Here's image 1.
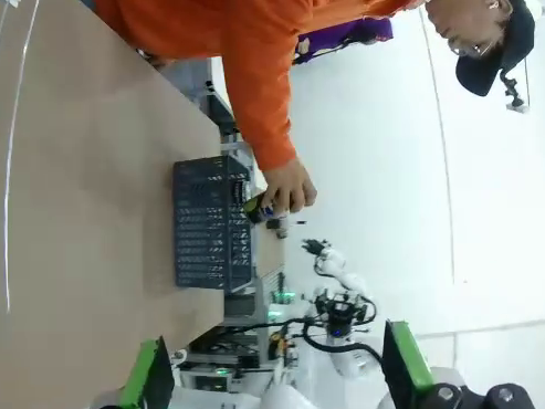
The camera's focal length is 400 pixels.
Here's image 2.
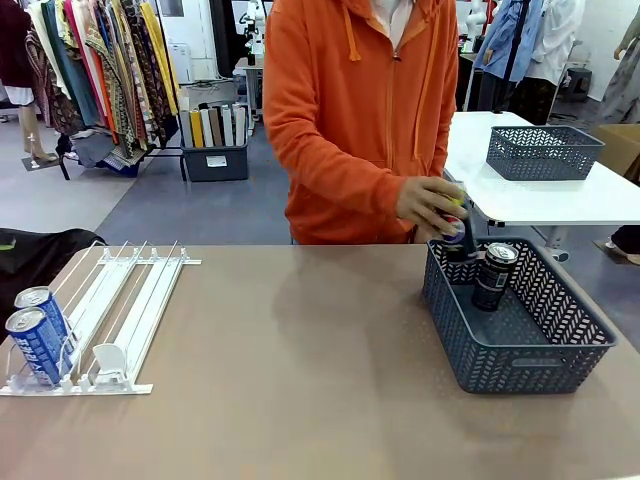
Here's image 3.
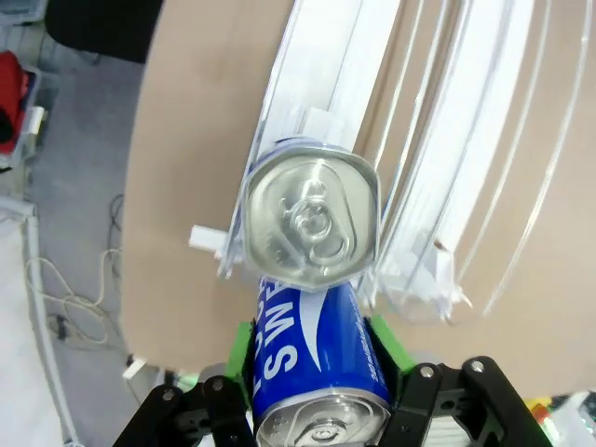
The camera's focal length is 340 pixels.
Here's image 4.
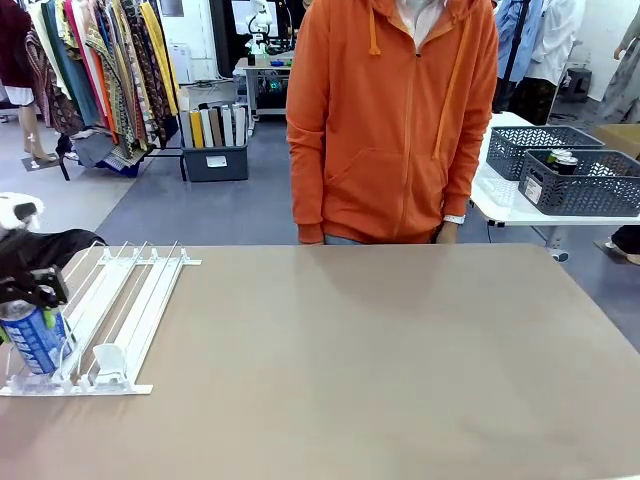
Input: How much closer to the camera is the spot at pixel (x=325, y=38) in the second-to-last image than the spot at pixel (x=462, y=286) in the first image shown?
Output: 3.80 m.
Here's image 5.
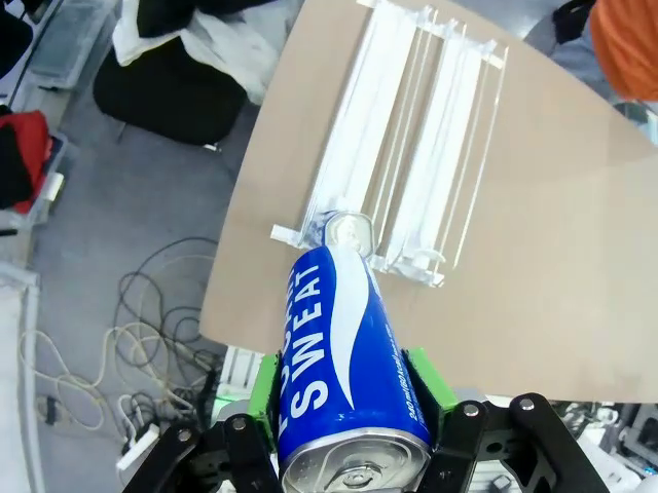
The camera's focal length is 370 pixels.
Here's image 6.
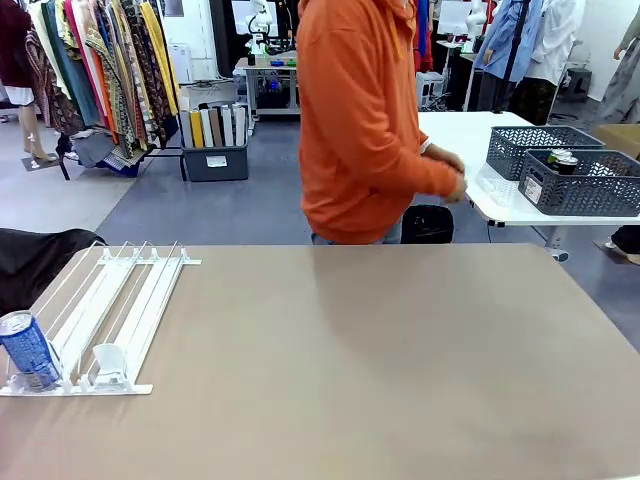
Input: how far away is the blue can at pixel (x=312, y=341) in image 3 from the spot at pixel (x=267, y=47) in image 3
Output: Around 0.20 m.
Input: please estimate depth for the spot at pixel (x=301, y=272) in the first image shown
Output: Around 4.19 m.
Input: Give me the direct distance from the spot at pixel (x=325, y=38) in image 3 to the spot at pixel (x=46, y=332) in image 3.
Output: Around 1.85 m.
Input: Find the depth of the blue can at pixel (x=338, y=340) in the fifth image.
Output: Around 0.12 m.
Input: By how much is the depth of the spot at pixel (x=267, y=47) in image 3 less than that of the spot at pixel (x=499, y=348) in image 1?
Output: 3.61 m.
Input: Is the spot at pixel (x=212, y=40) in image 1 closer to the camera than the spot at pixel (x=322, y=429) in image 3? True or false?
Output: False.
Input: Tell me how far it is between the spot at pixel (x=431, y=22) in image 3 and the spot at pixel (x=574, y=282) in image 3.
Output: Around 0.34 m.
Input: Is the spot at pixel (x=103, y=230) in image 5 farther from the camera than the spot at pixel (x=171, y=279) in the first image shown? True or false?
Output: True.
